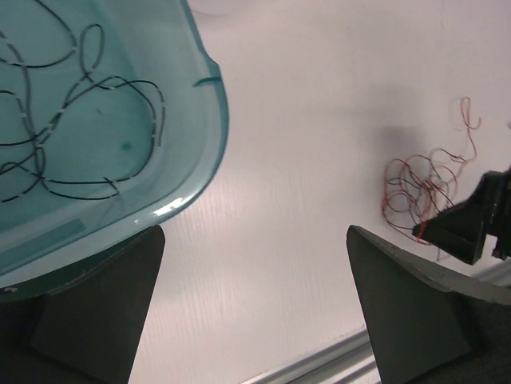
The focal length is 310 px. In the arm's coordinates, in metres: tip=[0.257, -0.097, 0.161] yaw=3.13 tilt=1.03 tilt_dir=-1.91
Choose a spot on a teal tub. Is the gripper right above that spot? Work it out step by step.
Teal tub: at (215, 161)
Spot straight below the gripper: (166, 226)
Offset right in the image ~ 0.013 m
Offset up in the image ~ 0.047 m
Image right, in the arm's axes = (cos(yaw), sin(yaw)) = (cos(3.13), sin(3.13)) = (-1.000, 0.012)
Image up, in the arm's axes = (-sin(yaw), cos(yaw)) = (-0.012, -1.000)
Move = offset right * image right + offset up * image up = 0.013 * (-1.000, 0.012) + 0.047 * (-0.012, -1.000) = (-0.014, -0.047) m
Goal = tip + move = (0.257, -0.097) + (-0.014, -0.047) = (0.243, -0.144) m
Length of the move = sqrt((-0.014)**2 + (-0.047)**2) = 0.049 m
Lined up (within 0.02 m)? 0.049 >= 0.02, so no
